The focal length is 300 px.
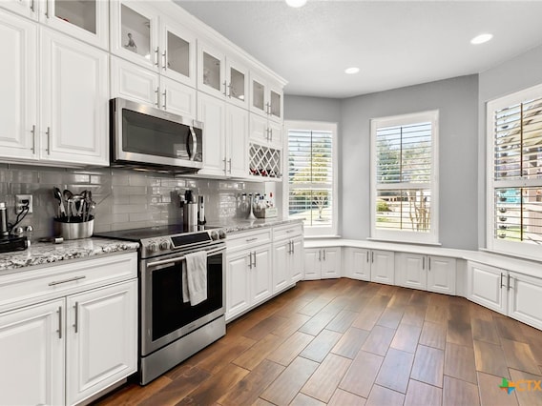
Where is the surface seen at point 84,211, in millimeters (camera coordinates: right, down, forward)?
(-1335, 58, 2134)

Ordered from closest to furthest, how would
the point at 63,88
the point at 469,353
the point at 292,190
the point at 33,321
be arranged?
the point at 33,321 < the point at 63,88 < the point at 469,353 < the point at 292,190

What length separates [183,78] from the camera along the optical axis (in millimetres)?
2565

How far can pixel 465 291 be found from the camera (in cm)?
364

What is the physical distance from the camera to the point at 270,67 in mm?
3670

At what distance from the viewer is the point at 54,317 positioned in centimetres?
155

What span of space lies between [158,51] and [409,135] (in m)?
3.52

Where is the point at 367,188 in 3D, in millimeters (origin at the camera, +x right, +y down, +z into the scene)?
(1530, -234, 4628)

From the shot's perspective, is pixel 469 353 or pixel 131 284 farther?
pixel 469 353

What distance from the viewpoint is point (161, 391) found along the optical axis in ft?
6.24

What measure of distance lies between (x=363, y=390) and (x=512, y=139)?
3291 millimetres

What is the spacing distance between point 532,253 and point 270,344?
2.99 m

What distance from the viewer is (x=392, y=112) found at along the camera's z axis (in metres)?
4.42

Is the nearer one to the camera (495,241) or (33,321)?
(33,321)

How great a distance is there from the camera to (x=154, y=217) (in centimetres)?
276

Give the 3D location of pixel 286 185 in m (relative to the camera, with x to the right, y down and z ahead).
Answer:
(0.25, -0.28, 4.59)

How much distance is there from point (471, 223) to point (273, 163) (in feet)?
9.09

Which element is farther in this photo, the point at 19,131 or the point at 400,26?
the point at 400,26

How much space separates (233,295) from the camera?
280 cm

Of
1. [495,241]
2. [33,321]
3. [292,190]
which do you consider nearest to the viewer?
[33,321]

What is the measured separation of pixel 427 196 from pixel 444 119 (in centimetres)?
109

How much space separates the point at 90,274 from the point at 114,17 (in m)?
1.73

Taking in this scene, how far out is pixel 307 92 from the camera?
457 centimetres
